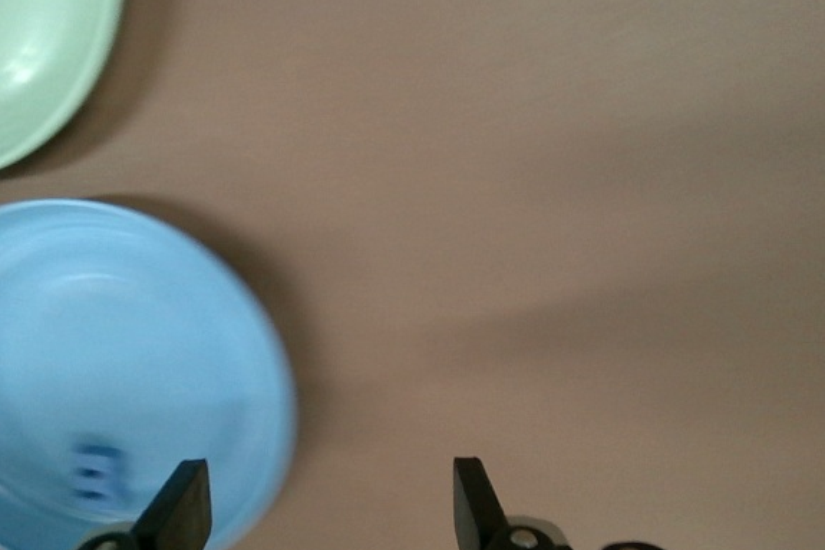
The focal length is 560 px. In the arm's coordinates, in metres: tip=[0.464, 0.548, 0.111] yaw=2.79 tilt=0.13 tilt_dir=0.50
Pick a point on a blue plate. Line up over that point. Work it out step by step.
Blue plate: pixel (89, 352)
Where the gripper would land: (364, 347)
Error right in the image ≈ -0.139 m
Error up in the image ≈ -0.003 m
Image right, in the arm's axes = (cos(yaw), sin(yaw)) = (cos(2.79), sin(2.79)) = (-0.939, 0.344)
Image up, in the arm's axes = (-sin(yaw), cos(yaw)) = (-0.344, -0.939)
Move = error right × image right + error up × image up = -0.139 × (-0.939, 0.344) + (-0.003) × (-0.344, -0.939) = (0.132, -0.045) m
Target = tip + move = (0.464, 0.548) + (0.132, -0.045) = (0.596, 0.503) m
Distance to move = √(0.132² + (-0.045)²) = 0.139 m
Lined up to begin with (within 0.02 m)? 0.139 ≥ 0.02, so no
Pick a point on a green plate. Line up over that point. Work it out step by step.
Green plate: pixel (10, 36)
Where the gripper would land: (364, 347)
Error right in the image ≈ -0.158 m
Error up in the image ≈ 0.148 m
Image right, in the arm's axes = (cos(yaw), sin(yaw)) = (cos(2.79), sin(2.79)) = (-0.939, 0.344)
Image up, in the arm's axes = (-sin(yaw), cos(yaw)) = (-0.344, -0.939)
Move = error right × image right + error up × image up = -0.158 × (-0.939, 0.344) + 0.148 × (-0.344, -0.939) = (0.097, -0.193) m
Target = tip + move = (0.464, 0.548) + (0.097, -0.193) = (0.561, 0.355) m
Distance to move = √(0.097² + (-0.193)²) = 0.216 m
Lined up to begin with (within 0.02 m)? 0.216 ≥ 0.02, so no
